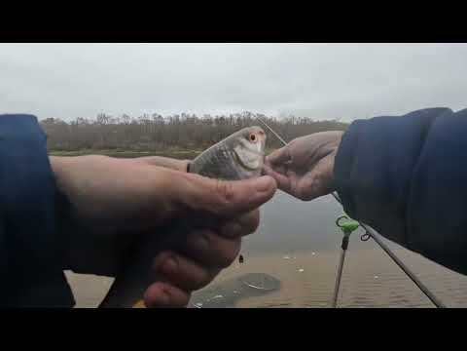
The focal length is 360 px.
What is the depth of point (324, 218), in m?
1.606
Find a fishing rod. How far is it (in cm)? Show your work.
Position in the image: (365, 237)
Endpoints: (258, 118), (439, 307)
Span in the image = √((439 − 258)² + (307 − 118)²) = 262 px
True span ≈ 110.0 cm
Distance = focal length × true span / span in the image = 360 × 110.0 / 262 = 151.1 cm
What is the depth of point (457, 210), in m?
1.249
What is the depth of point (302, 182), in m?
1.760
